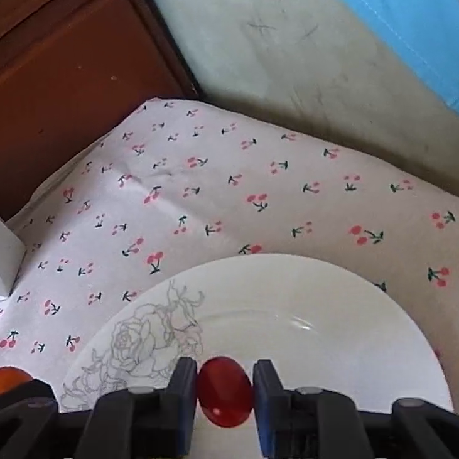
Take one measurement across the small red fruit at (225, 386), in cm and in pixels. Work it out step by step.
Real span ≈ 2.1 cm
Opposite edges: (225, 356), (225, 427)
Apparent span = 427 - 356 = 71 px
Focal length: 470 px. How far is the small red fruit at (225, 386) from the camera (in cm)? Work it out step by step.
Depth = focal length * real span / apparent span = 470 * 2.1 / 71 = 13.9 cm
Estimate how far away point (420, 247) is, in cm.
22.2
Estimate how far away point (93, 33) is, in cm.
38.7
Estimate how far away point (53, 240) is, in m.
0.380
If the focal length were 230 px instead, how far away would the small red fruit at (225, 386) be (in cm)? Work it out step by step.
Depth = focal length * real span / apparent span = 230 * 2.1 / 71 = 6.8 cm
